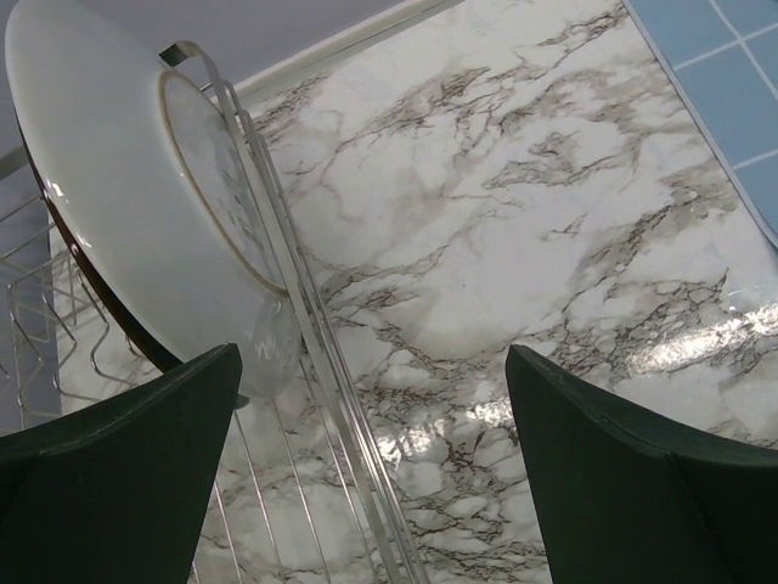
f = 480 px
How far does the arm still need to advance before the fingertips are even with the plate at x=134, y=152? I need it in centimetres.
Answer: 7.6 cm.
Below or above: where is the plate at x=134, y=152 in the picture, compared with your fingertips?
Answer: Above.
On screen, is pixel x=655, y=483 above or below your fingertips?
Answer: Below.
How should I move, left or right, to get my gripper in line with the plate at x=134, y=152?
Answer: Left.
